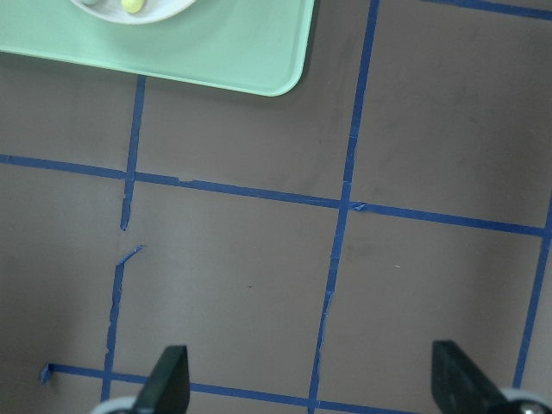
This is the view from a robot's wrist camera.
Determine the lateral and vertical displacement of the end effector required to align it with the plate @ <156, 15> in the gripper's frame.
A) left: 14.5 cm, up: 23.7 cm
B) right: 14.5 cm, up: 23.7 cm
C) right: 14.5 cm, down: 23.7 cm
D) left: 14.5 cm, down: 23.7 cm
A

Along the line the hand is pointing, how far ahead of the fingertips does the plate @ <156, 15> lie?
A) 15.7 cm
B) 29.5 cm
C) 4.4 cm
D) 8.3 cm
B

